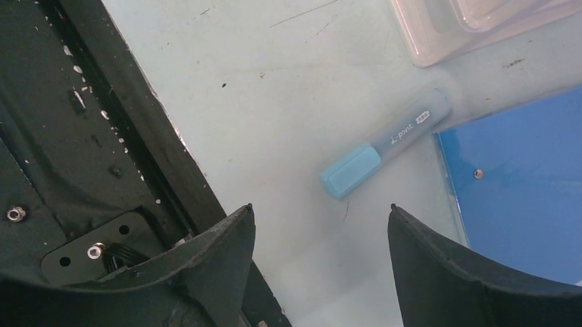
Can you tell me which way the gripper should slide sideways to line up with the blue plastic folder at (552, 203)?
Right
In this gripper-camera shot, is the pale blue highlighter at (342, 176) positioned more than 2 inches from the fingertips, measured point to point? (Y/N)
Y
